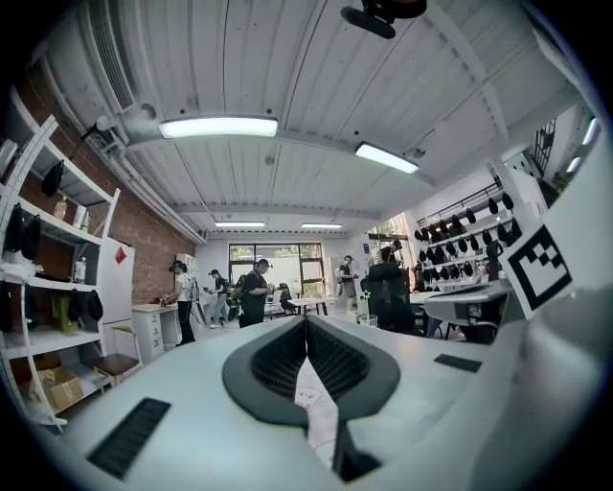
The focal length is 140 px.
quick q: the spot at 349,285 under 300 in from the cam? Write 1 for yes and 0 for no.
1
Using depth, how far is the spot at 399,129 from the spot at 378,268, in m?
Estimated: 2.025 m.
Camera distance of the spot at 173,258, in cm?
Looks like 298.1 cm.
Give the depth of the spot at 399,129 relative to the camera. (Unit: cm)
Depth: 154.7 cm.
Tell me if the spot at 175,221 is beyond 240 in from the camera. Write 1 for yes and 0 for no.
0
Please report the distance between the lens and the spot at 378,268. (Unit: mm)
Maybe 1381 mm.
